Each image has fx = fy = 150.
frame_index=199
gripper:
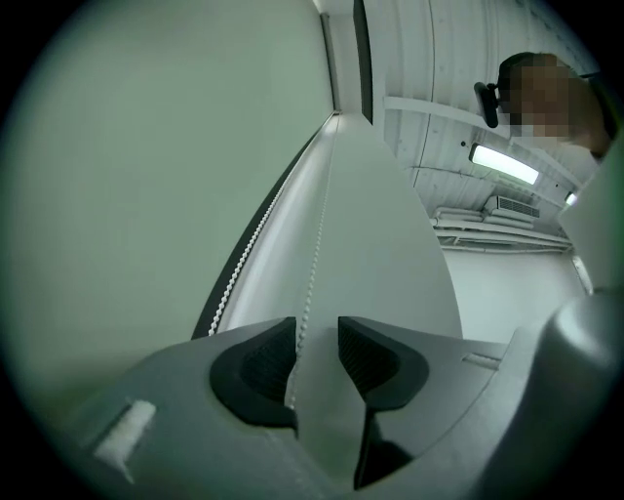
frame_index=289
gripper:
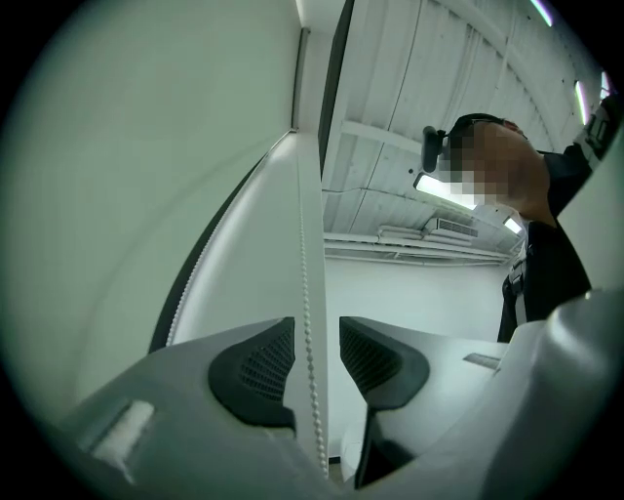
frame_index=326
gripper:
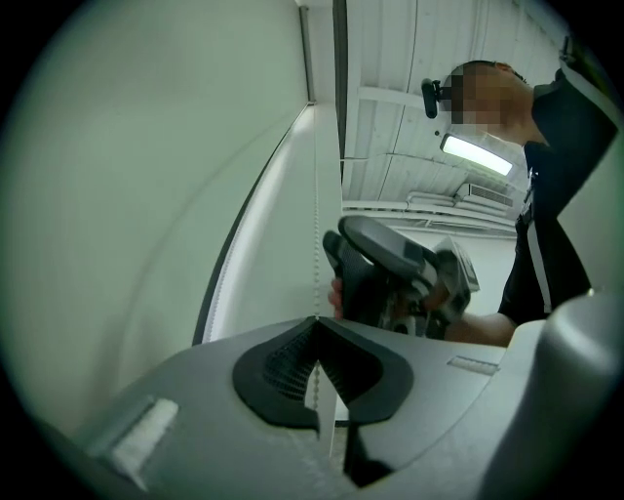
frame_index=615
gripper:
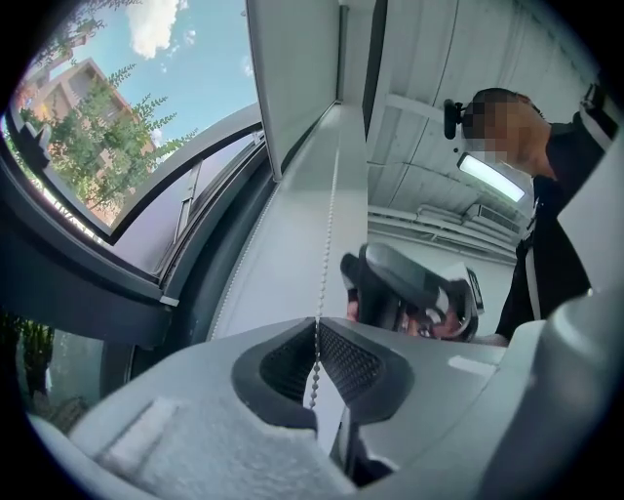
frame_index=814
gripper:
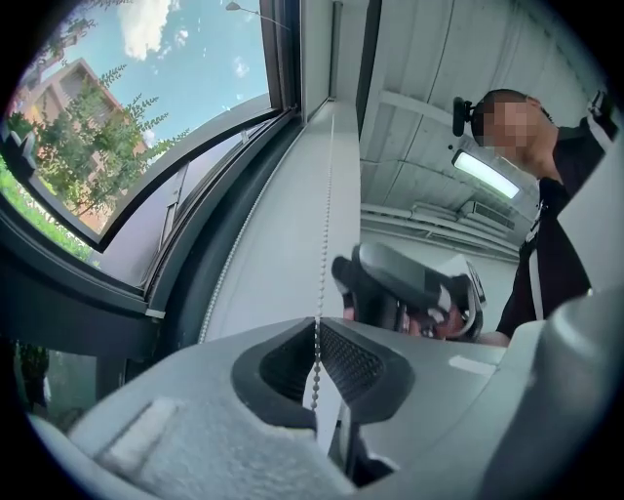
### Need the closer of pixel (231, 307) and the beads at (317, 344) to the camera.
The beads at (317, 344).

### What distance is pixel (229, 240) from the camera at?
Roughly 0.239 m.

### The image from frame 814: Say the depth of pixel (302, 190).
Roughly 0.314 m.

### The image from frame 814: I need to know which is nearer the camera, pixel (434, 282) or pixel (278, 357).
Pixel (278, 357).

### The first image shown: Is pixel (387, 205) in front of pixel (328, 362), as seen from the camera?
No.

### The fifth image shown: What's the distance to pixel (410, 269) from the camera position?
Roughly 0.099 m.

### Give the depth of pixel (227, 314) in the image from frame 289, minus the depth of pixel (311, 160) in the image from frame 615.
-0.214 m.

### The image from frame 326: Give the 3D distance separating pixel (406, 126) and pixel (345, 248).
Roughly 1.744 m.

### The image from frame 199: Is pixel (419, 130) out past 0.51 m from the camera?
Yes.

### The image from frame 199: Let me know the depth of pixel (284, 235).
Roughly 0.189 m.

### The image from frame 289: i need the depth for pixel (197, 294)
Roughly 0.191 m.

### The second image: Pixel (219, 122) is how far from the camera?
Roughly 0.190 m.

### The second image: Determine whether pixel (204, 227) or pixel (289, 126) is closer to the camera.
Pixel (204, 227).

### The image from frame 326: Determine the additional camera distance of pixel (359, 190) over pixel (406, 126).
Roughly 0.815 m.

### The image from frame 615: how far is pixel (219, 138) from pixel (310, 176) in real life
Roughly 0.327 m.

